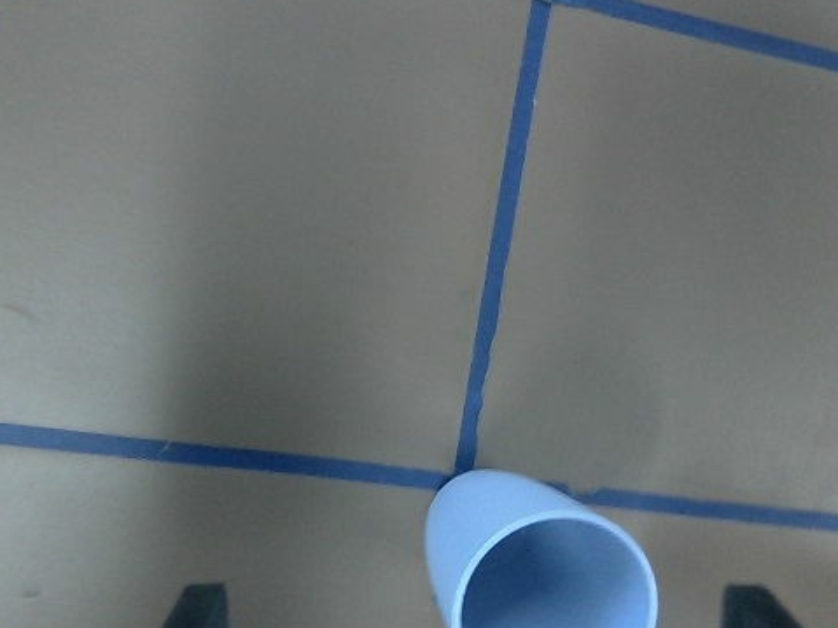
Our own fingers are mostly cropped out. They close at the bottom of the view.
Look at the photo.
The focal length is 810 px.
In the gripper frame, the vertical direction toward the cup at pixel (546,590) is down.
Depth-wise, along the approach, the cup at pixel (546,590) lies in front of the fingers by 203 millimeters.
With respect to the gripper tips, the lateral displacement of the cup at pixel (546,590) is 51 millimeters right.
